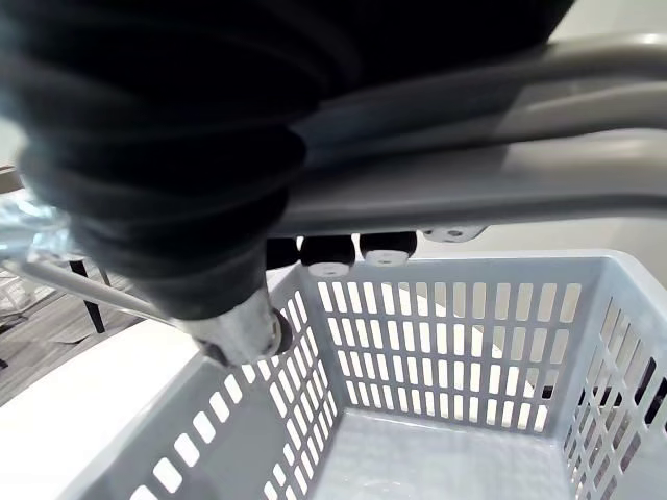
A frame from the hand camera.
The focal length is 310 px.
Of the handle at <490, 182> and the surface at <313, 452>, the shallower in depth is the handle at <490, 182>.
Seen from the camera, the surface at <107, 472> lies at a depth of 0.136 m.
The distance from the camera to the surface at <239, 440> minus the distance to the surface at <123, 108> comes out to 0.167 m.
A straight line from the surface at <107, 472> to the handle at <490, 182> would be 0.182 m long.
